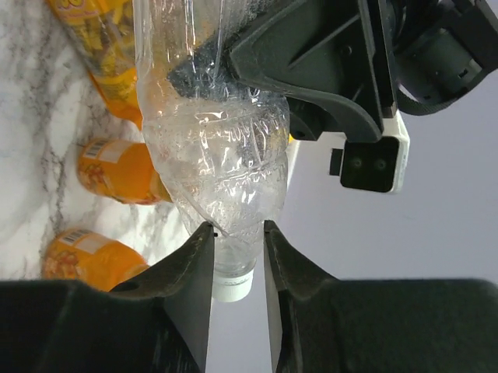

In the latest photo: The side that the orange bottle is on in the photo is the left.
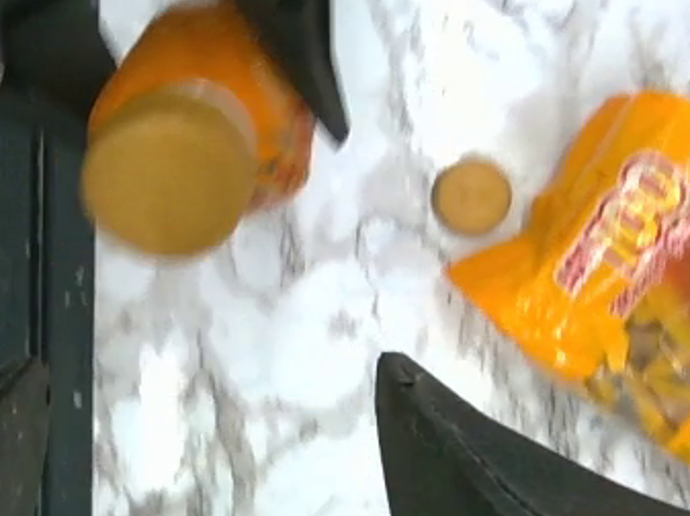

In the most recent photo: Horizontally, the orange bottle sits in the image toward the left.
